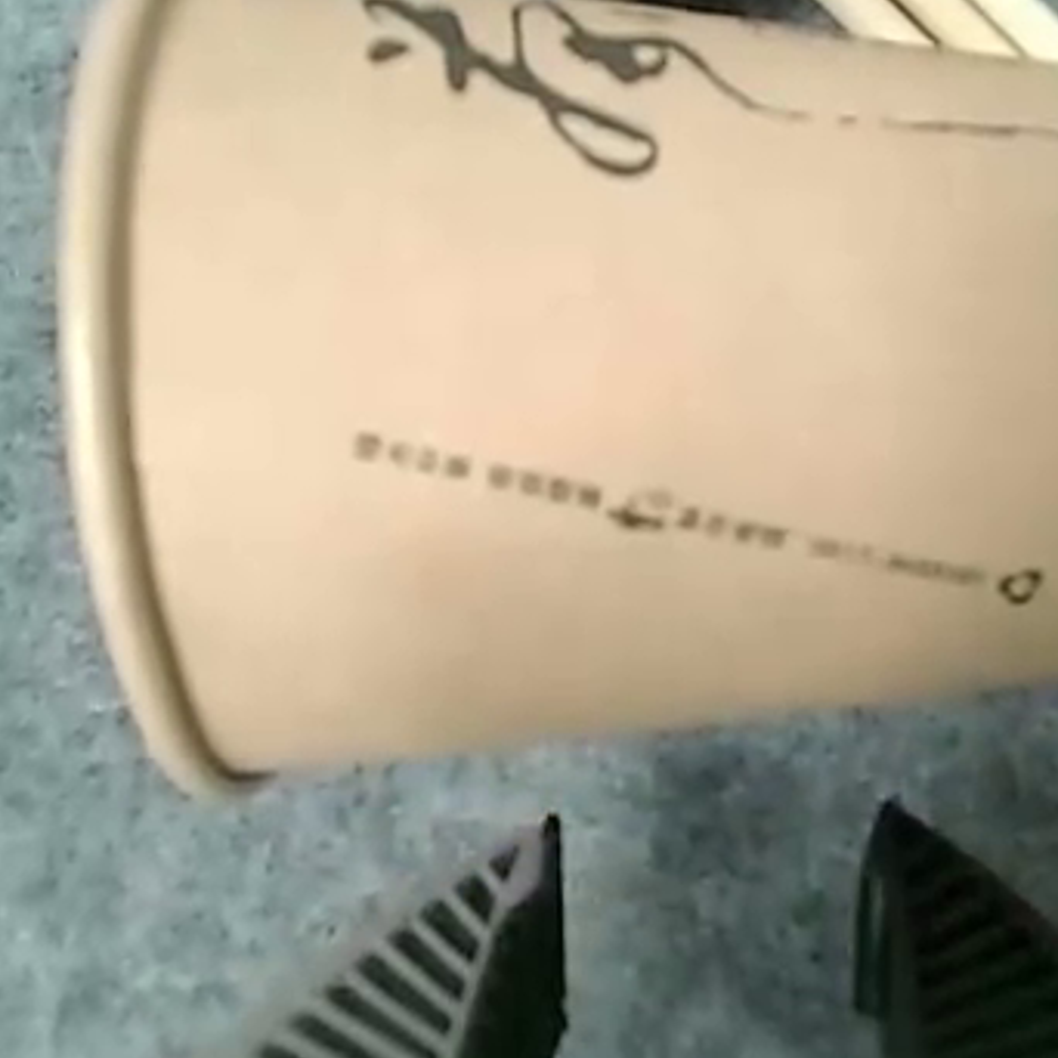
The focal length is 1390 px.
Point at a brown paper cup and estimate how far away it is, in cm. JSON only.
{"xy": [691, 378], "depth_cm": 9.1}
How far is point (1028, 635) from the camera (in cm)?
10.4
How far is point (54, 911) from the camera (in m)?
0.150
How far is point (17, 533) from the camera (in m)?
0.159
